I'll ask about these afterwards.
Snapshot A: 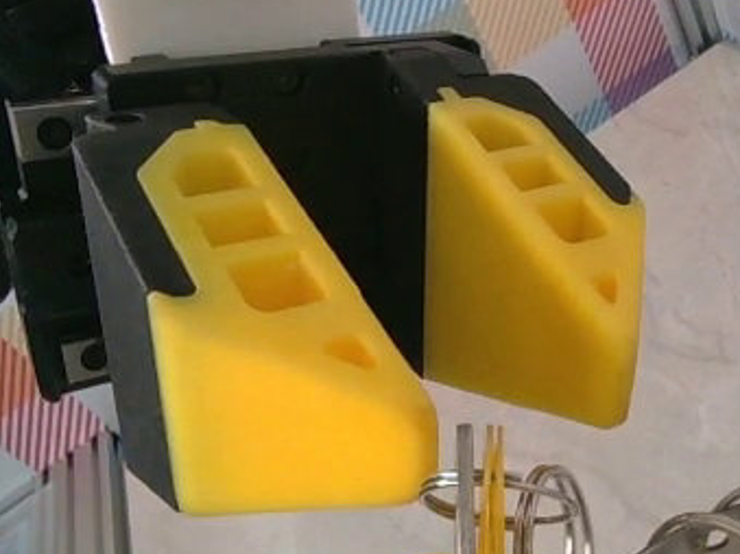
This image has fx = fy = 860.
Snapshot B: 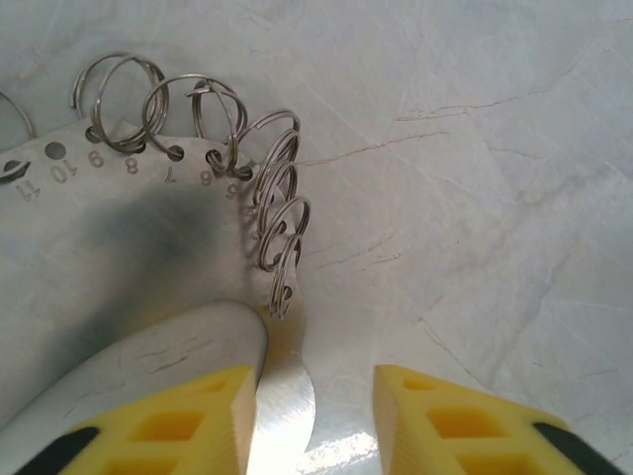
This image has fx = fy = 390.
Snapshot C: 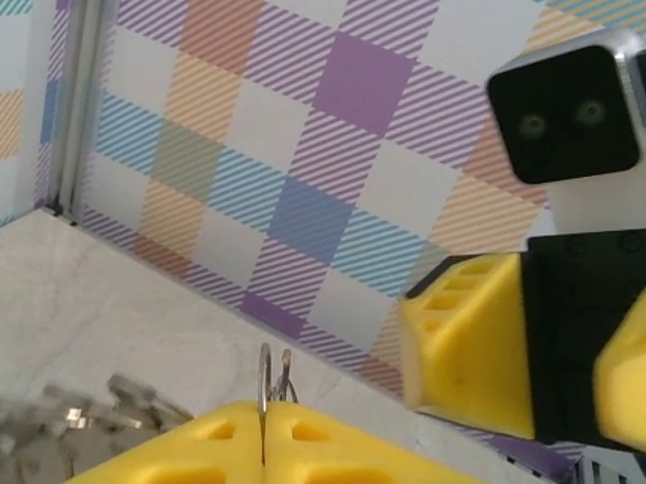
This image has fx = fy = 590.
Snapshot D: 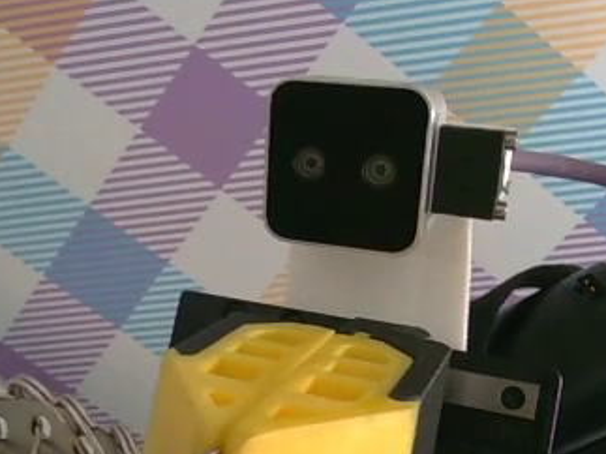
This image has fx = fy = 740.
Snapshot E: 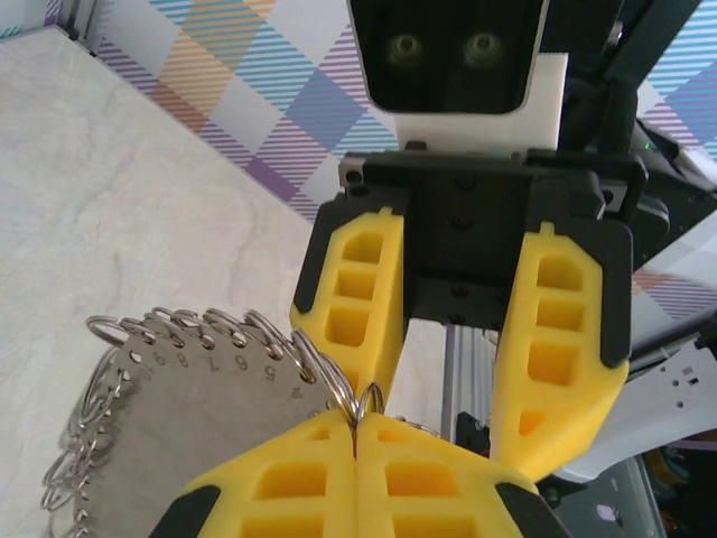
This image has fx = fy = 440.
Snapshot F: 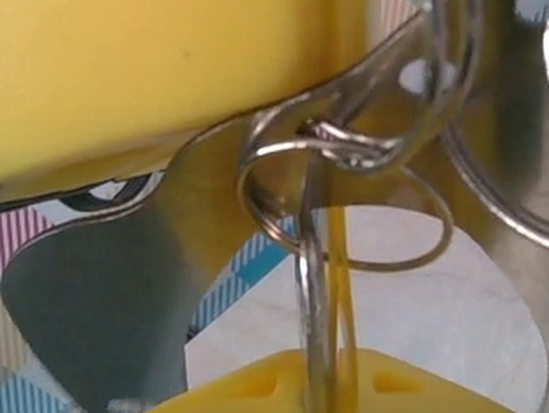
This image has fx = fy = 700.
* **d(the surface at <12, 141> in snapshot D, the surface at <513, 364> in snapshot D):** 58.6 centimeters
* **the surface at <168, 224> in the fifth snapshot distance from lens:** 50.4 centimeters
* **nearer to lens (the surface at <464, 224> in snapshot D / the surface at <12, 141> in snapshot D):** the surface at <464, 224> in snapshot D
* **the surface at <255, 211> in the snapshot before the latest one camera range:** 60.8 centimeters
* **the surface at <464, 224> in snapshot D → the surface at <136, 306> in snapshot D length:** 55.8 centimeters
